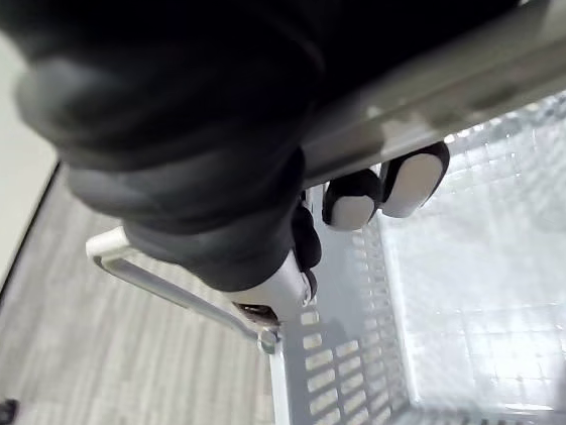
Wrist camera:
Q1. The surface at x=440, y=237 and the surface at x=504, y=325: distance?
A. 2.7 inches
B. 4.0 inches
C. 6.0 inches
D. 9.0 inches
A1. B

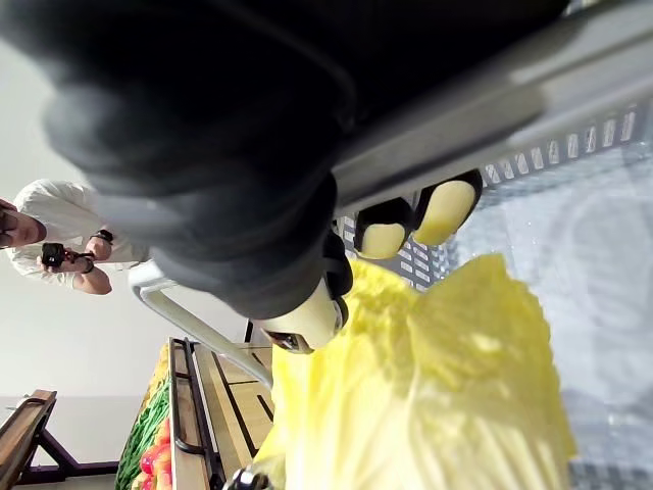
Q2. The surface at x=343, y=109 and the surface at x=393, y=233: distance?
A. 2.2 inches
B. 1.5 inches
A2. A

